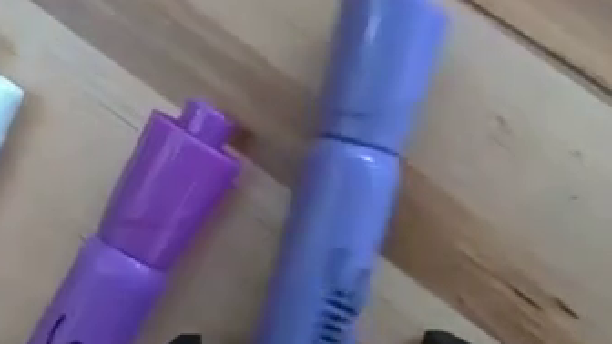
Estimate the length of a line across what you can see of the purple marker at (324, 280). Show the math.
Actual size ≈ 1.6 cm
Edge pixels: (275, 268), (369, 292)
Apparent size = sqrt((369 - 275)^2 + (292 - 268)^2) = 97 px
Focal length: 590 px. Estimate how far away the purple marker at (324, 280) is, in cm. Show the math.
Distance from the camera = focal length * actual size / apparent size = 590 * 1.6 / 97 = 9.7 cm
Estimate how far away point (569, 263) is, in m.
0.103
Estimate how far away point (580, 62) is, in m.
0.099
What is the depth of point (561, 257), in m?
0.103
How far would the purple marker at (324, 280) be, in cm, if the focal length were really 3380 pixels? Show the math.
Distance from the camera = focal length * actual size / apparent size = 3380 * 1.6 / 97 = 55.8 cm
